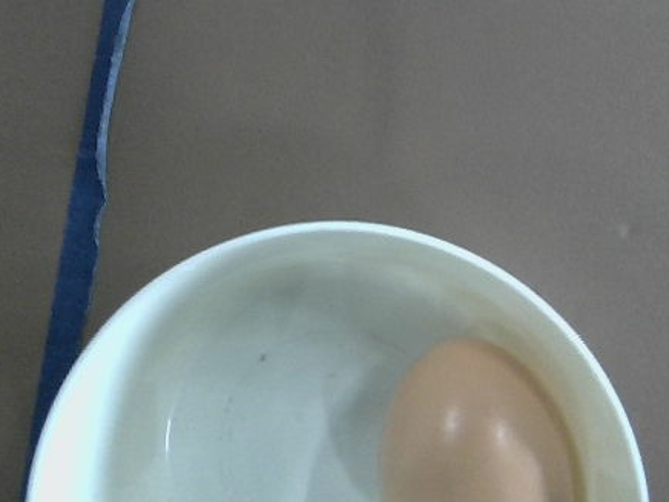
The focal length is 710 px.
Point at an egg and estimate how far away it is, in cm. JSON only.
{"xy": [511, 455], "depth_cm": 15.8}
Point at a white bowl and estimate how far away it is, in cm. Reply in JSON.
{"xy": [232, 393], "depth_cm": 17.9}
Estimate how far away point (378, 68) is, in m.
0.193
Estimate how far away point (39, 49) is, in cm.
19.5
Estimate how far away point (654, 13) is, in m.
0.192
